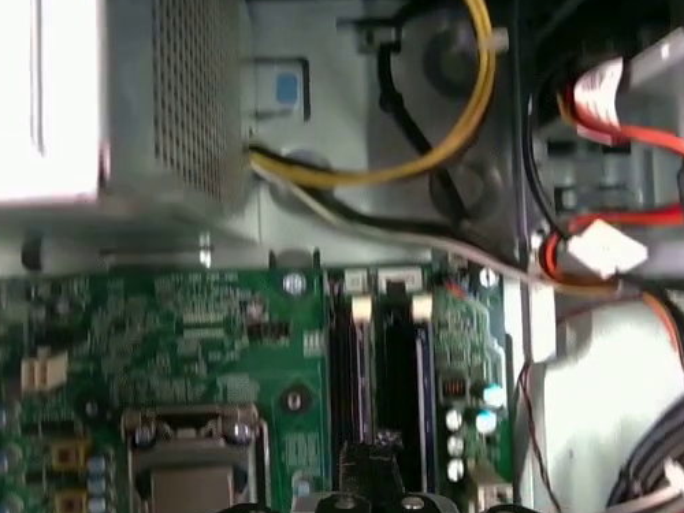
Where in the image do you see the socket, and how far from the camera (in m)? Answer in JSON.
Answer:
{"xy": [193, 458], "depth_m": 0.195}

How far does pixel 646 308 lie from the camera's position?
22.1 cm

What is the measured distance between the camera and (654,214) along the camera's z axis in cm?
14.9

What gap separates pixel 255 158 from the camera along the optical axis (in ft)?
0.621

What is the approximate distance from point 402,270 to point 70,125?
15.4 cm

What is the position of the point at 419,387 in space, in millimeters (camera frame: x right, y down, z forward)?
(26, 45, 186)

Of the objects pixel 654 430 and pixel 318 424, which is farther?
pixel 318 424

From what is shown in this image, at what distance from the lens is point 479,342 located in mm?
205

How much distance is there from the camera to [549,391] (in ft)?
0.719

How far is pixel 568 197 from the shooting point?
0.694ft

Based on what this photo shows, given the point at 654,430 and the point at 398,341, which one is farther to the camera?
the point at 398,341

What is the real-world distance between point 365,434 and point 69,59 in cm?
16.6

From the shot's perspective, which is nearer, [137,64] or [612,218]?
[137,64]

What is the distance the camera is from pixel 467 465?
0.194m

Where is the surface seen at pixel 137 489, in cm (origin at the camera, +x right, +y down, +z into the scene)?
(-7.4, 8.4, 19.4)

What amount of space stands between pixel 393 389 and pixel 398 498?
80 mm

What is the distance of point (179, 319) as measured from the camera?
20.1cm

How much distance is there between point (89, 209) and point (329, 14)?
0.172 meters
